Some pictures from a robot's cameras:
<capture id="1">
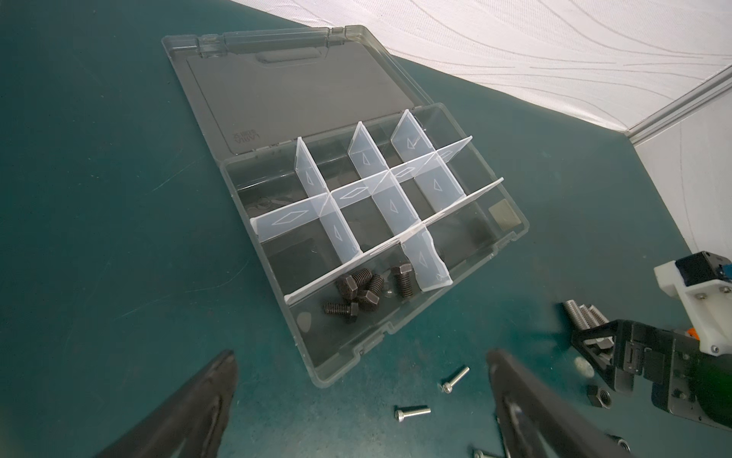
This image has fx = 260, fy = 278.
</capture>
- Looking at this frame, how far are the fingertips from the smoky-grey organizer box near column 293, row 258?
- roughly 177 mm
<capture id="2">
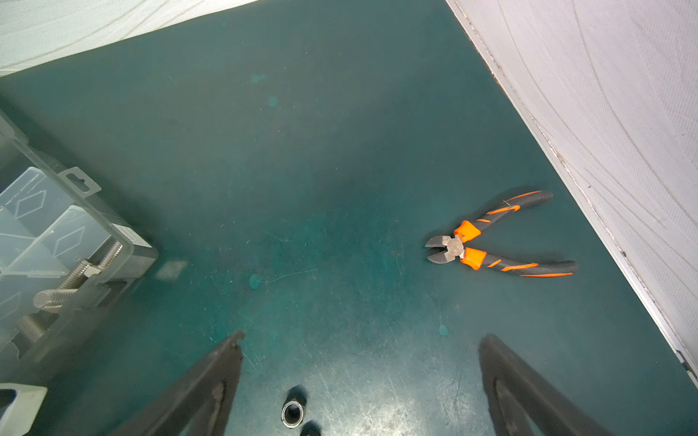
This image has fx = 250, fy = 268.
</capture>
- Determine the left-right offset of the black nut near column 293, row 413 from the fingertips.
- 64 mm to the left
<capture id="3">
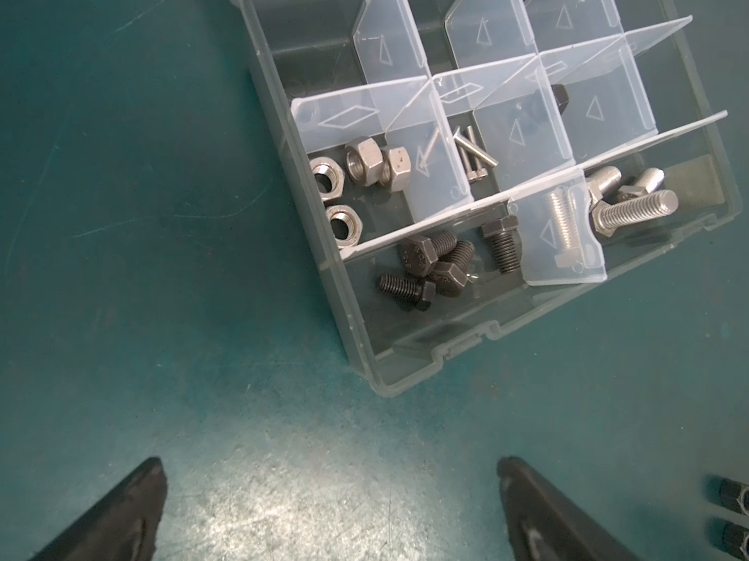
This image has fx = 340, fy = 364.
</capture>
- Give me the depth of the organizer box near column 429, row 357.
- roughly 171 mm
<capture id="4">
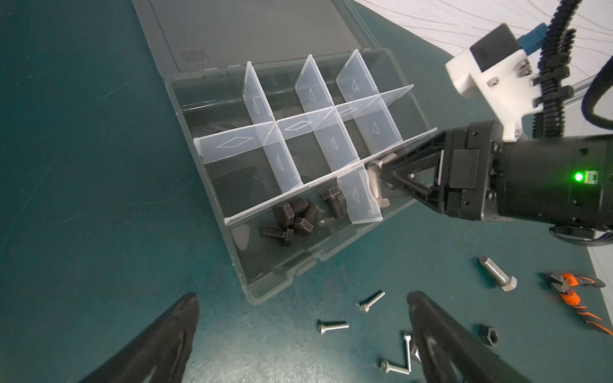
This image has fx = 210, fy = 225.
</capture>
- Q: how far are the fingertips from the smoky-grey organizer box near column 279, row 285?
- roughly 85 mm
